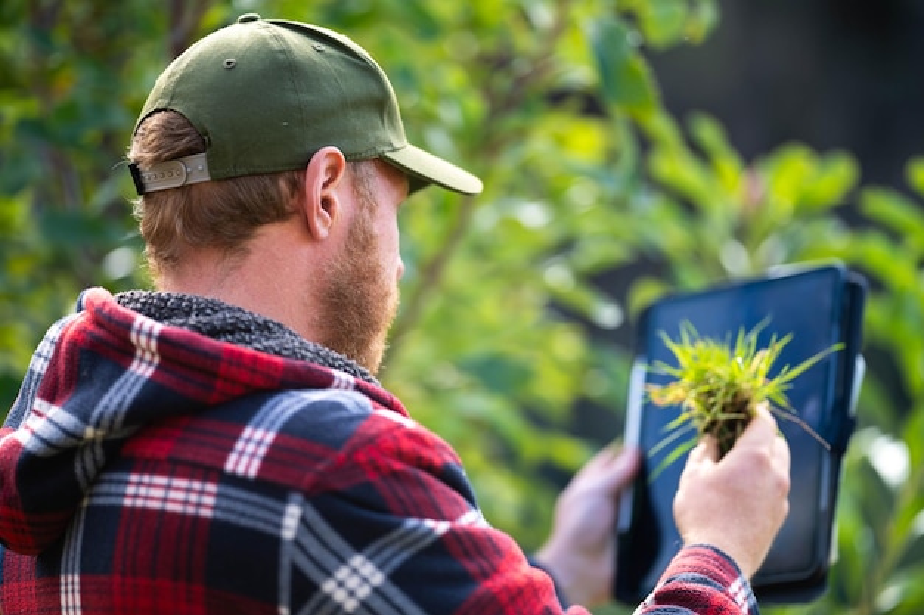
The green baseball cap is how far from the camera? [m]
1.26 m
Judge whether the tablet case lies more than 0.7 m away from the camera.
Yes
The green seedling at [723, 387] and the tablet case at [809, 395]: distance? [m]
0.09 m
What's the z-distance of the green seedling from the camera? [m]
1.41 m
How much is the distance from the spot at pixel [219, 367] to the green baseball cap at [285, 108]? [m]
0.20 m
distance from camera to the spot at pixel [219, 367]? [m]
1.16 m
Say whether the spot at pixel [388, 449] is located less than 2.5 m from the camera that shot this.
Yes
